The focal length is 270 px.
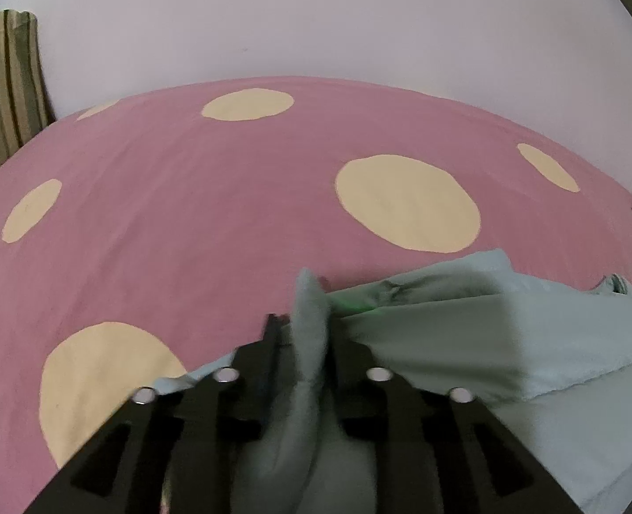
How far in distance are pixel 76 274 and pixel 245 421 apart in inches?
5.86

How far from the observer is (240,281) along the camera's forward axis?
130 mm

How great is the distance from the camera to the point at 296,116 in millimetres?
248

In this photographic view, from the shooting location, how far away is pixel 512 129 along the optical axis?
311 millimetres

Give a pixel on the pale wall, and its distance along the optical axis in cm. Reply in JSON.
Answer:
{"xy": [303, 25], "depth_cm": 29.4}

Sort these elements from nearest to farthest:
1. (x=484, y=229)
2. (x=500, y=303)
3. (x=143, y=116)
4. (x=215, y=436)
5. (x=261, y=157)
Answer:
(x=215, y=436)
(x=500, y=303)
(x=484, y=229)
(x=261, y=157)
(x=143, y=116)

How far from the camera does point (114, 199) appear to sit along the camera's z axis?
16.5 cm

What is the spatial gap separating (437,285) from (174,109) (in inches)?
13.67

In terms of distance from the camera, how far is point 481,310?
118mm

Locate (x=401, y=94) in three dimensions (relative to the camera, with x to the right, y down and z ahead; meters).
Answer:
(0.124, -0.229, 0.323)

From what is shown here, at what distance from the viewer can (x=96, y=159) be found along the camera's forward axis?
21.0 centimetres

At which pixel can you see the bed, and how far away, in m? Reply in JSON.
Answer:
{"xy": [171, 215], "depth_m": 0.155}

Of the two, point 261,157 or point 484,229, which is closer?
point 484,229

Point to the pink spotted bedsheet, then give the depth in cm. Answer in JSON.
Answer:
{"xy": [197, 202], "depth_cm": 16.3}

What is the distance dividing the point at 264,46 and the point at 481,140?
0.341 m

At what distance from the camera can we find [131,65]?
0.334 metres

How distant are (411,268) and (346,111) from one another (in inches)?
8.02

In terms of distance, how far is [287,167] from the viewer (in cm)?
18.9

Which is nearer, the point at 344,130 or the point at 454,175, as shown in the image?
the point at 454,175

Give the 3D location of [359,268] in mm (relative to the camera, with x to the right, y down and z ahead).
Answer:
(22, 6, 138)
